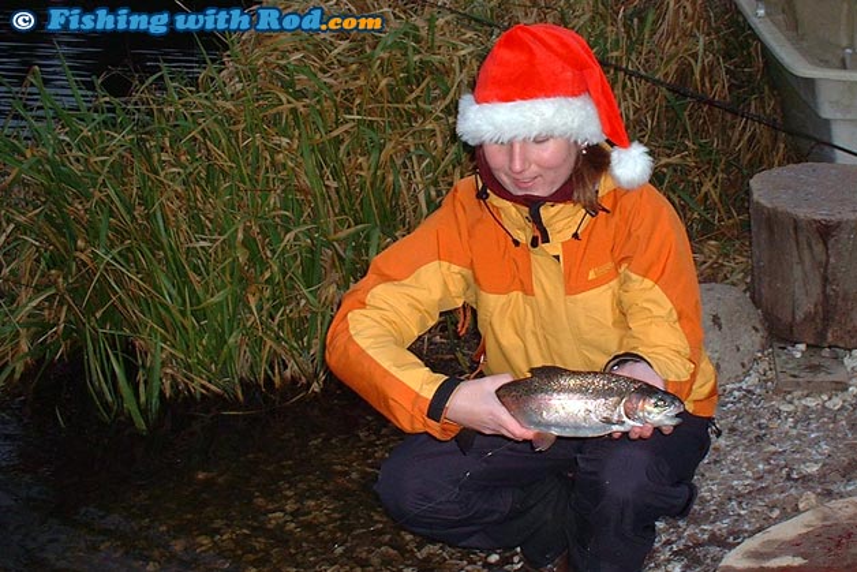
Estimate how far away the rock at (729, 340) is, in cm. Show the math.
Edges: (720, 283), (730, 384)
Actual span ≈ 34.6 cm
Span in pixels = √((730 - 720)² + (384 - 283)²) = 101 px
Focal length ≈ 1180 px
Depth = focal length · actual span / span in pixels = 1180 · 34.6 / 101 = 404.2 cm
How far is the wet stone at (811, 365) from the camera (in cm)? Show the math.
Edges: (773, 368), (848, 370)
Actual span ≈ 24.5 cm
Span in pixels = √((848 - 773)² + (370 - 368)²) = 75 px
Depth = focal length · actual span / span in pixels = 1180 · 24.5 / 75 = 385.5 cm
